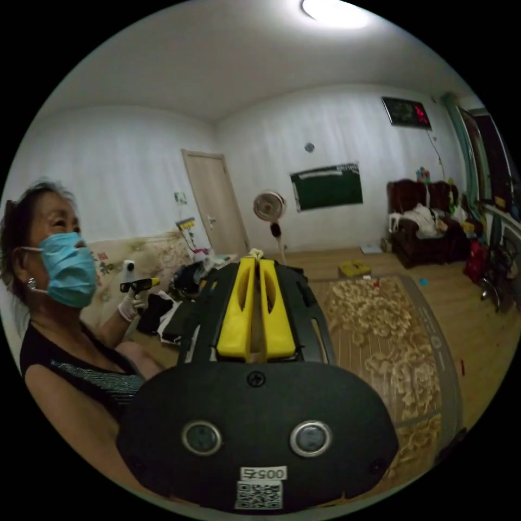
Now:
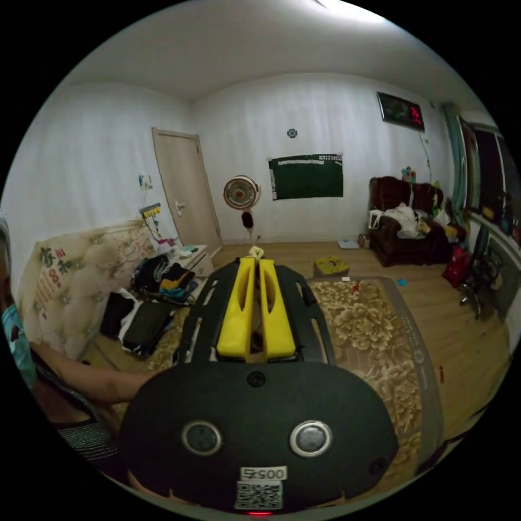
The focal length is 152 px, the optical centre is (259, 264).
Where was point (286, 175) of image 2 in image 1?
[308, 187]
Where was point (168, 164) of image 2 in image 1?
[199, 182]
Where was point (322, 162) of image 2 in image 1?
[340, 172]
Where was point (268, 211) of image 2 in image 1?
[294, 222]
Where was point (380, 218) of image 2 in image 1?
[399, 221]
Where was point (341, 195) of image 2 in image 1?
[361, 201]
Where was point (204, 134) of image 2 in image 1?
[229, 154]
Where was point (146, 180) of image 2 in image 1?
[181, 197]
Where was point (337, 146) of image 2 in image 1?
[352, 155]
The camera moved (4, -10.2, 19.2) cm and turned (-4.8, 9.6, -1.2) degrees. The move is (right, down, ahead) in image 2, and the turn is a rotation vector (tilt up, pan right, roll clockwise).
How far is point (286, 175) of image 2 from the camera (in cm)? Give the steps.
Same point in image 1: (308, 187)
Lens distortion: too large to triangulate
Estimated depth ~ 269.1 cm
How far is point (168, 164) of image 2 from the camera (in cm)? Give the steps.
Same point in image 1: (199, 182)
Lens distortion: too large to triangulate
Estimated depth ~ 200.2 cm
